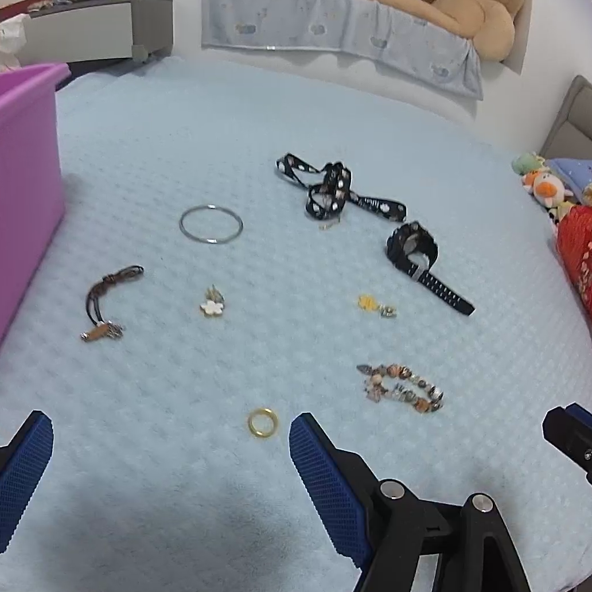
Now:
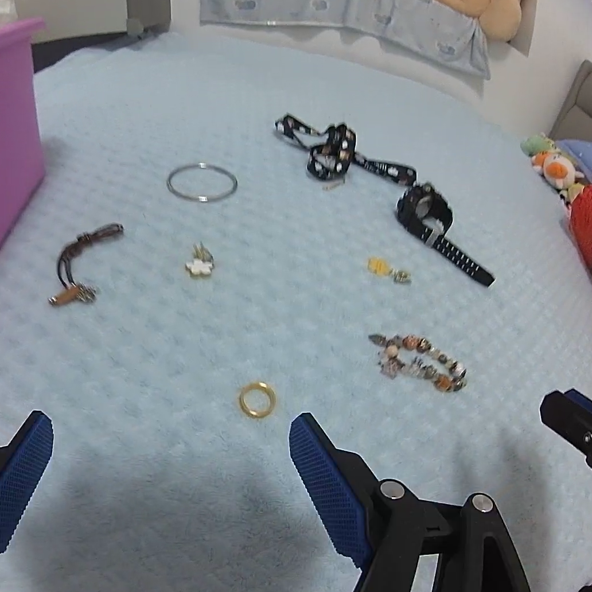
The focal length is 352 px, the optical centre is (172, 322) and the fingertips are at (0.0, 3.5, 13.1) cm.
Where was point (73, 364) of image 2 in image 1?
[107, 393]
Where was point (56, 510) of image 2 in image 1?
[99, 516]
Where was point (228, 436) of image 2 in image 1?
[239, 452]
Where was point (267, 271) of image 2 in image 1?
[270, 310]
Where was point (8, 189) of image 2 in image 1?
[37, 229]
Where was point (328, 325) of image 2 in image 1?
[322, 357]
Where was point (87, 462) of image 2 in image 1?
[124, 476]
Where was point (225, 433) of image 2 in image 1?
[237, 450]
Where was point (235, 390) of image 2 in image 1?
[244, 414]
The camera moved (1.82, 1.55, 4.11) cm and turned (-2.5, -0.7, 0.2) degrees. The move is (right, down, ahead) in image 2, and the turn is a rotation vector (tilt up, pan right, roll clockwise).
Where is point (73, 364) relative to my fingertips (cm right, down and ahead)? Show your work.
In image 1: (107, 393)
Lens distortion: small
Without the rotation = (107, 393) rotated by (2.5, 0.7, -0.2) degrees = (112, 377)
Parallax in x = 112 − 73 = 39 px
Pixels from centre = 112 − 172 = -60 px
Depth = (focal length × move right − pixels from centre × move ahead) / parallax = (352 × 1.82 − (-60) × 4.11) / 39 = (640.64 − (-246.6)) / 39 = 887.24 / 39 = 22.7 cm
Right of the camera ≈ -6.6 cm
Down from the camera ≈ 2.8 cm
From the fingertips = (right, down, depth) − fingertips = (-6.6, 2.8, 22.7) − (0.0, 3.5, 13.1) = (-6.6, -0.7, 9.6) cm
Would closing now pinch that exact spot? no
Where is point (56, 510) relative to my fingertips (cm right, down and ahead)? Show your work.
In image 1: (99, 516)
Lens distortion: too large to triangulate
Depth ≈ 16.5 cm
Right of the camera ≈ -6.3 cm
Down from the camera ≈ 10.3 cm
From the fingertips = (right, down, depth) − fingertips = (-6.3, 10.3, 16.5) − (0.0, 3.5, 13.1) = (-6.3, 6.8, 3.4) cm
Would closing now pinch that exact spot? no
